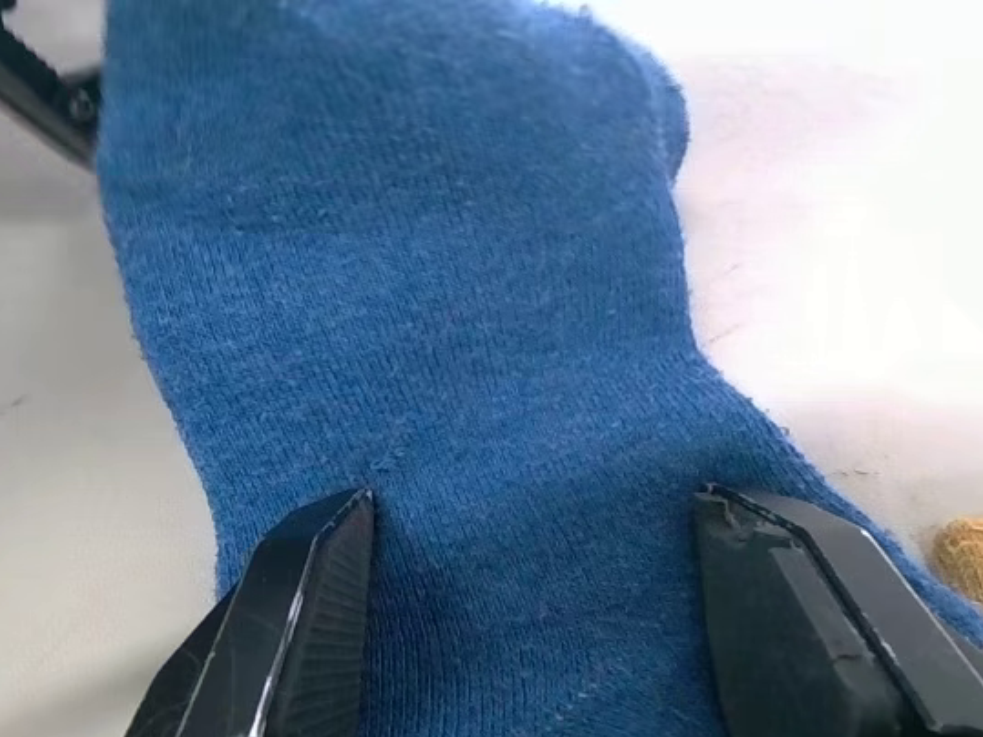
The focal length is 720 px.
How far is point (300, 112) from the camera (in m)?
0.107
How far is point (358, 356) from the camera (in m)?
0.105
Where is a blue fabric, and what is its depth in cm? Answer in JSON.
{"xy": [393, 219], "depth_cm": 11.0}
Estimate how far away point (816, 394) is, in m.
0.120
